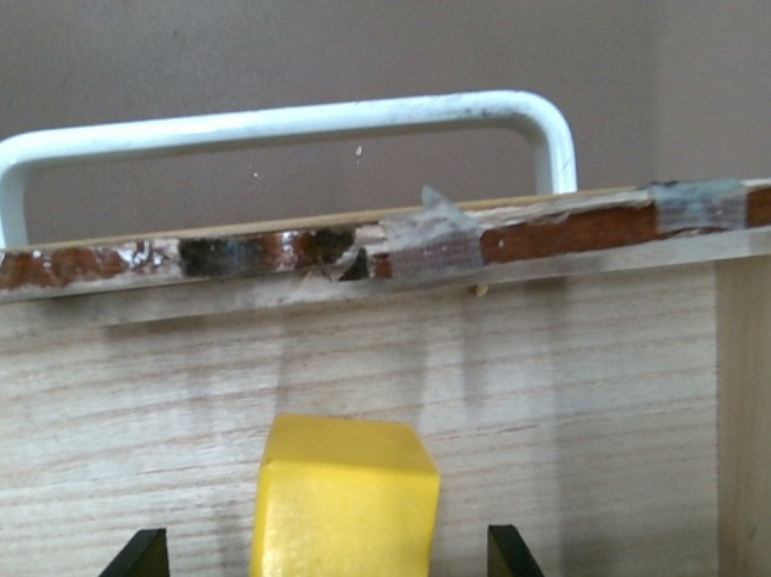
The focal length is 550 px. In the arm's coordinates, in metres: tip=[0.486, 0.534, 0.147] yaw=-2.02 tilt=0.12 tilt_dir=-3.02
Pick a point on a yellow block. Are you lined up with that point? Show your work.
Yellow block: at (347, 487)
Going straight down, the gripper lands at: (328, 536)
Gap right in the picture ~ 0.006 m
Gap up in the picture ~ 0.025 m
Picture right, in the arm's axes = (cos(yaw), sin(yaw)) = (cos(-2.02), sin(-2.02)) = (-0.434, -0.901)
Picture up, in the arm's axes = (-sin(yaw), cos(yaw)) = (0.901, -0.434)
Move = gap right * picture right + gap up * picture up = 0.006 * (-0.434, -0.901) + 0.025 * (0.901, -0.434) = (0.020, -0.016) m
Target = tip + move = (0.486, 0.534) + (0.020, -0.016) = (0.506, 0.518) m
Distance to move = sqrt(0.020**2 + (-0.016)**2) = 0.026 m
Lined up (within 0.02 m)? 0.026 >= 0.02, so no
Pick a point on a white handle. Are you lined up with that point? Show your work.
White handle: at (16, 157)
Going straight down, the gripper lands at: (328, 536)
Gap right in the picture ~ -0.080 m
Gap up in the picture ~ 0.110 m
Picture right, in the arm's axes = (cos(yaw), sin(yaw)) = (cos(-2.02), sin(-2.02)) = (-0.434, -0.901)
Picture up, in the arm's axes = (-sin(yaw), cos(yaw)) = (0.901, -0.434)
Move = gap right * picture right + gap up * picture up = -0.080 * (-0.434, -0.901) + 0.110 * (0.901, -0.434) = (0.134, 0.024) m
Target = tip + move = (0.486, 0.534) + (0.134, 0.024) = (0.620, 0.558) m
Distance to move = sqrt(0.134**2 + 0.024**2) = 0.136 m
Lined up (within 0.02 m)? 0.136 >= 0.02, so no
